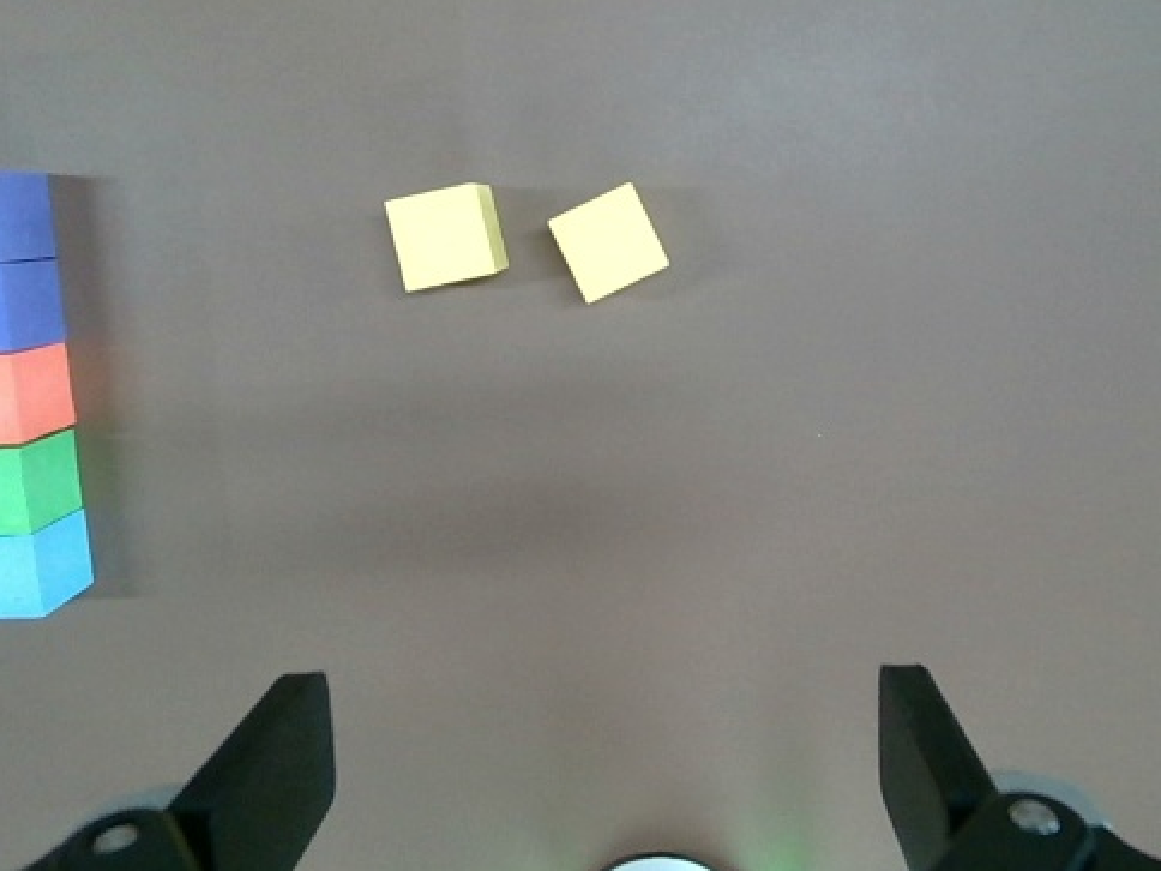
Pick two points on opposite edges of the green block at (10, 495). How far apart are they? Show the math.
Real size ≈ 6.0 cm
Edge pixels: (3, 447), (16, 532)
Apparent size = √((16 - 3)² + (532 - 447)²) = 86 px
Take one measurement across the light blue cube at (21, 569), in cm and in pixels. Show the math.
Real size ≈ 5.8 cm
Edge pixels: (15, 537), (32, 617)
Apparent size = √((32 - 15)² + (617 - 537)²) = 82 px
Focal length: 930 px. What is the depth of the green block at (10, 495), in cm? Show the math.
Distance from the camera = focal length · real size / apparent size = 930 · 6.0 / 86 = 64.9 cm
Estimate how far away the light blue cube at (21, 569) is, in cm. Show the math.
Distance from the camera = focal length · real size / apparent size = 930 · 5.8 / 82 = 65.8 cm
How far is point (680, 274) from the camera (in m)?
0.68
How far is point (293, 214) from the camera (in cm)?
66.7
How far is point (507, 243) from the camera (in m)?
0.67
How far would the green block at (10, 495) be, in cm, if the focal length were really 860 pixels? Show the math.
Distance from the camera = focal length · real size / apparent size = 860 · 6.0 / 86 = 60.0 cm
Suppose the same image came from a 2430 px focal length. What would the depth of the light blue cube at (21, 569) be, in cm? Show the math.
Distance from the camera = focal length · real size / apparent size = 2430 · 5.8 / 82 = 171.9 cm
